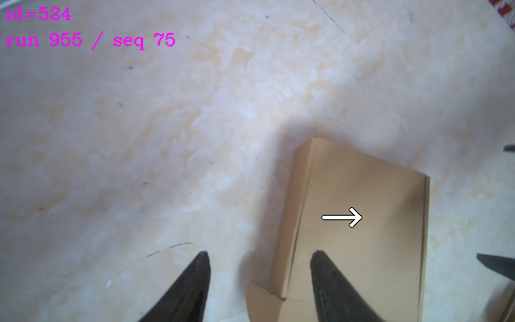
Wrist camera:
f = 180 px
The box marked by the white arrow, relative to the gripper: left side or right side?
Right.

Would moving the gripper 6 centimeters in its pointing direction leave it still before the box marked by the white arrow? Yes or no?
Yes.

